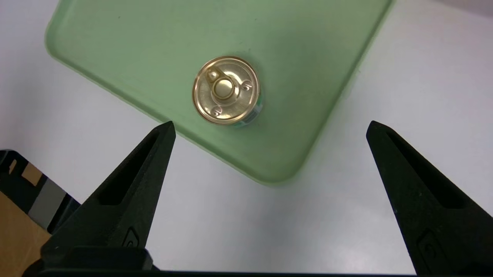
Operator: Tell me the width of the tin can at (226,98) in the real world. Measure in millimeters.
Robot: 65mm.
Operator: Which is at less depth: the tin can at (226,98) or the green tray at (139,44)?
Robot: The tin can.
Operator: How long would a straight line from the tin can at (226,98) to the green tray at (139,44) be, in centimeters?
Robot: 16cm.
